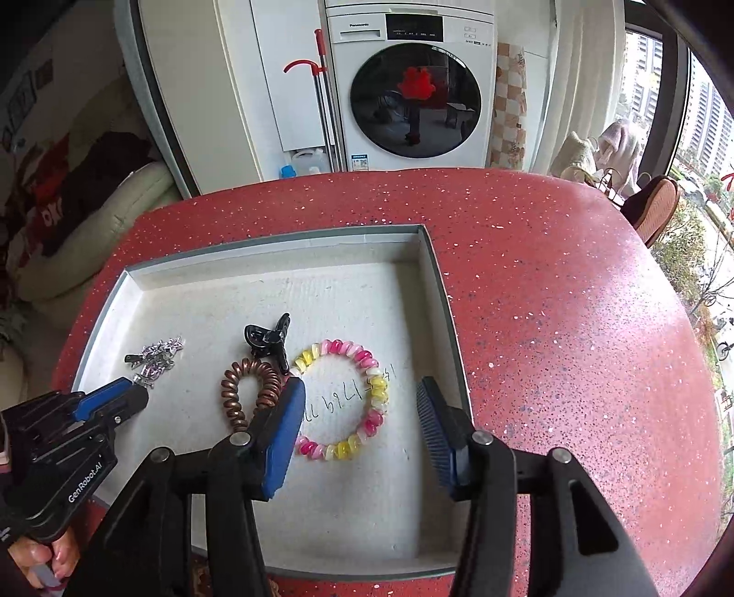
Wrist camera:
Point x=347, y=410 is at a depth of 6.1 inches.
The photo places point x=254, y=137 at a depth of 29.0 inches.
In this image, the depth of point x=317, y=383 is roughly 6.5 inches.
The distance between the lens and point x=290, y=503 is 4.9 inches.
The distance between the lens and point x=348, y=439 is 5.6 inches.
